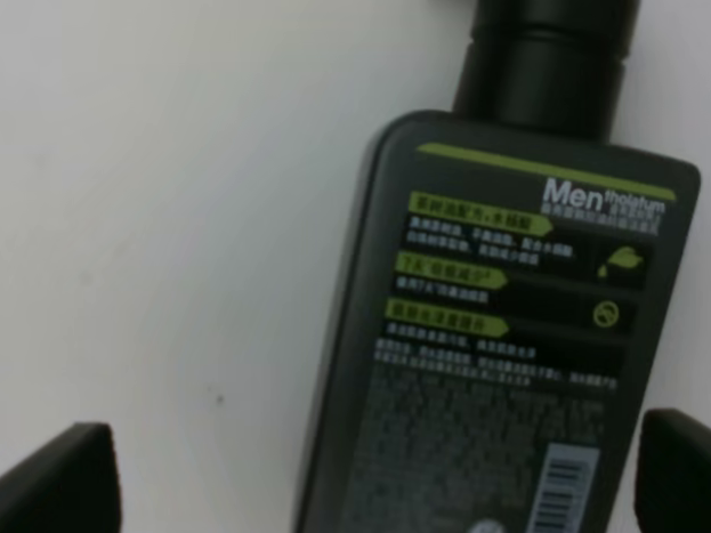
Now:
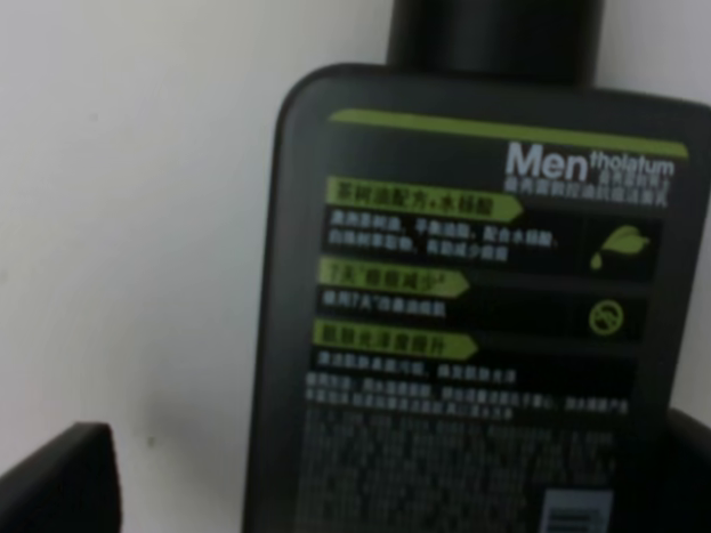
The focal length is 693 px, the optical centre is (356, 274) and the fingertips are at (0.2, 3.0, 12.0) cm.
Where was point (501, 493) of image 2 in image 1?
[515, 443]
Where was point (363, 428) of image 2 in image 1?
[415, 385]
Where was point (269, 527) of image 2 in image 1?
[333, 458]
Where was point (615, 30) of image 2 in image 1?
[628, 101]
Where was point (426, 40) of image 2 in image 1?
[490, 98]
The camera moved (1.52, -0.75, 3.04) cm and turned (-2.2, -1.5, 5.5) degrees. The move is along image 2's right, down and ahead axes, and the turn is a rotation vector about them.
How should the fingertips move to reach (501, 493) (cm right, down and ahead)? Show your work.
In image 1: (515, 443)
Lens distortion: small
Without the rotation = (515, 443) rotated by (2.2, 1.5, -5.5) degrees = (547, 399)
Disparity in y = 399 − 493 = -94 px
Pixels from centre = 399 − 274 = 125 px
Depth = (focal length × move down − pixels from centre × move ahead) / disparity = (693 × (-0.75) − 125 × 3.04) / (-94) = (-519.75 − 380) / (-94) = -899.75 / (-94) = 9.6 cm
Right of the camera = (x − centre x) × depth / focal length = (501 − 356) × 9.6 / 693 = 2.0 cm
Down from the camera = (y − centre y) × depth / focal length = (493 − 274) × 9.6 / 693 = 3.0 cm
From the fingertips = (right, down, depth) − fingertips = (2.0, 3.0, 9.6) − (0.2, 3.0, 12.0) = (1.8, 0.0, -2.4) cm
Would the fingertips close on that exact spot? yes
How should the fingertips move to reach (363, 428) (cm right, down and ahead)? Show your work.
In image 1: (415, 385)
Lens distortion: small
Without the rotation = (415, 385) rotated by (2.2, 1.5, -5.5) degrees = (442, 351)
Disparity in x = 442 − 363 = 79 px
Pixels from centre = 442 − 356 = 86 px
Depth = (focal length × move right − pixels from centre × move ahead) / disparity = (693 × 1.52 − 86 × 3.04) / 79 = (1053.36 − 261.44) / 79 = 791.92 / 79 = 10.0 cm
Right of the camera = (x − centre x) × depth / focal length = (363 − 356) × 10.0 / 693 = 0.1 cm
Down from the camera = (y − centre y) × depth / focal length = (428 − 274) × 10.0 / 693 = 2.2 cm
From the fingertips = (right, down, depth) − fingertips = (0.1, 2.2, 10.0) − (0.2, 3.0, 12.0) = (-0.1, -0.8, -2.0) cm
Would the fingertips close on that exact spot? maybe
